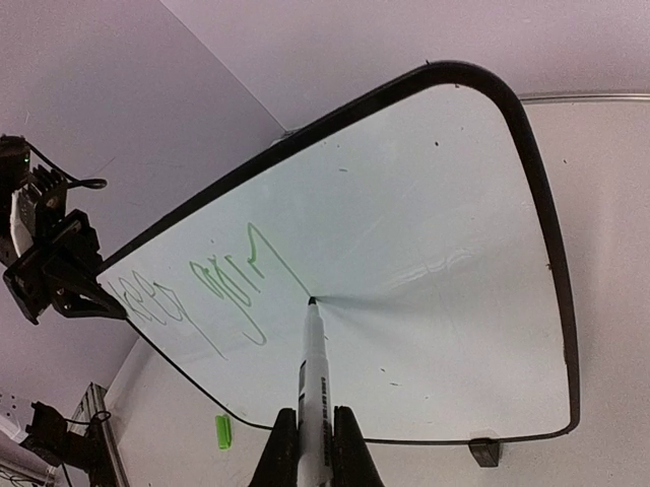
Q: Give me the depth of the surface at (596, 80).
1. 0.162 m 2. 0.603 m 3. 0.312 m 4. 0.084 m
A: 3. 0.312 m
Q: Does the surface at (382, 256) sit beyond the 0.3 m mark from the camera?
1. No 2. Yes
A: 1. No
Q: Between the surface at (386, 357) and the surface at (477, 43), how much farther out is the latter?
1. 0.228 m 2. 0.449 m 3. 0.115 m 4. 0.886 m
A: 1. 0.228 m
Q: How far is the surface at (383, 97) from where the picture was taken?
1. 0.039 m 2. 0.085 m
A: 2. 0.085 m
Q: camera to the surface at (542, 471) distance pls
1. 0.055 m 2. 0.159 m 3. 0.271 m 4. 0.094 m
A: 2. 0.159 m
